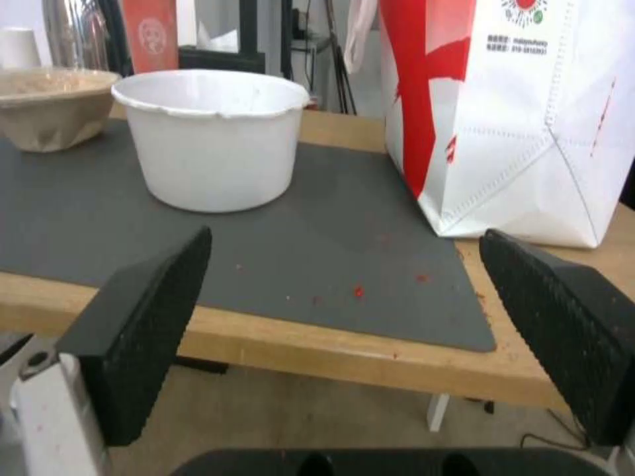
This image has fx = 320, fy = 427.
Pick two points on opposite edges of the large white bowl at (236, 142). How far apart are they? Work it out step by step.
Real span ~ 18.2 cm
Edge pixels: (132, 137), (296, 145)
Apparent span = sqrt((296 - 132)**2 + (145 - 137)**2) = 164 px
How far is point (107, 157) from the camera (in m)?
0.46
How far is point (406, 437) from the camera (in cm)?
111.9
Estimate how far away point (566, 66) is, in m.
0.31
